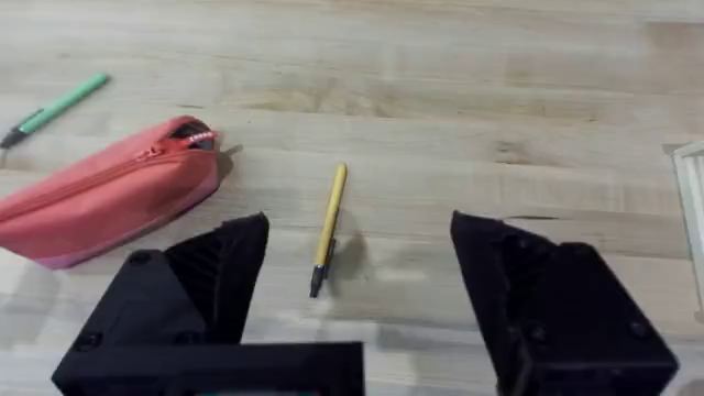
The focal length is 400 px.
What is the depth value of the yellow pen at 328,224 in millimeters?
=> Estimated at 431 millimeters.
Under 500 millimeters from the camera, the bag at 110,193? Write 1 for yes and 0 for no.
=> 1
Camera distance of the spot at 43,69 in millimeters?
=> Close to 487 millimeters.
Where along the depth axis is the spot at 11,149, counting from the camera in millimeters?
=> Maybe 470 millimeters.
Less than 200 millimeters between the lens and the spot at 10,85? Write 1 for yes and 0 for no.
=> 0
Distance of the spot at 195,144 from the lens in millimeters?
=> The depth is 400 millimeters.
